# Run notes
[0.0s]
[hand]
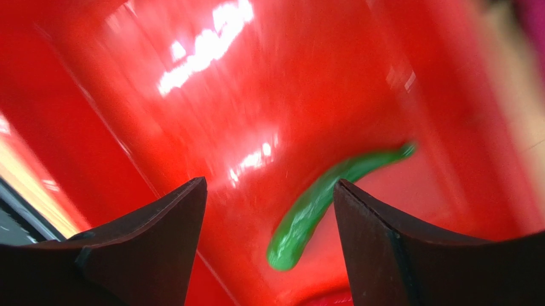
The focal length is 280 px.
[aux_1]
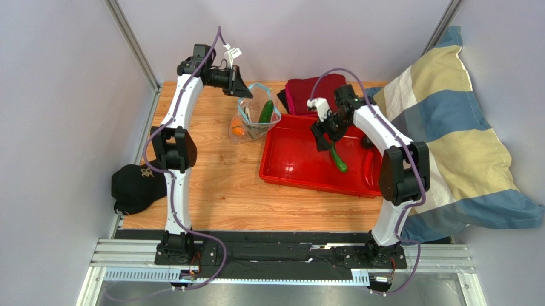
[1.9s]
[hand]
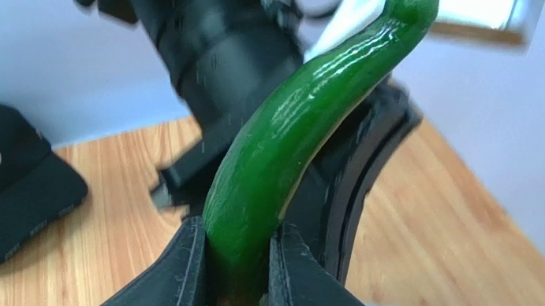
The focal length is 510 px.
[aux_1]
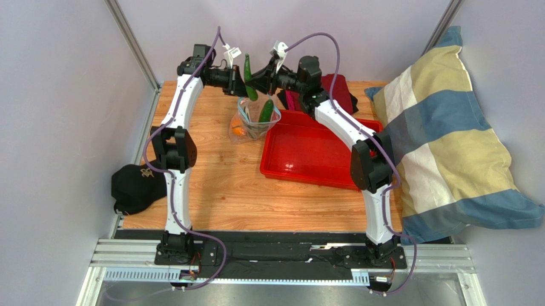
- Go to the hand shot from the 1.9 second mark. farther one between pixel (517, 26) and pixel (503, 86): pixel (503, 86)
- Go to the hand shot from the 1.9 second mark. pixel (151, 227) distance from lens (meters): 0.539
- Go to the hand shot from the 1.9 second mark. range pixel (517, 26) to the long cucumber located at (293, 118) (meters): 0.092
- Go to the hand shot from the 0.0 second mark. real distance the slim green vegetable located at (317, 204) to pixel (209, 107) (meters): 0.124
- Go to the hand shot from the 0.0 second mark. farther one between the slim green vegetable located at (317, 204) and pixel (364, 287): slim green vegetable located at (317, 204)
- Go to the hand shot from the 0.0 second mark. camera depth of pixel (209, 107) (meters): 0.241
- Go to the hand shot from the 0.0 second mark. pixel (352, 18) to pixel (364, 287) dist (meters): 0.180
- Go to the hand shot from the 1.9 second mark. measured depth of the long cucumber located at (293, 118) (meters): 0.116
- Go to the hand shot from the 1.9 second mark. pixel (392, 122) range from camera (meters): 0.193
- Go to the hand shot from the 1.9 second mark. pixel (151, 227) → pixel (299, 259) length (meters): 0.452
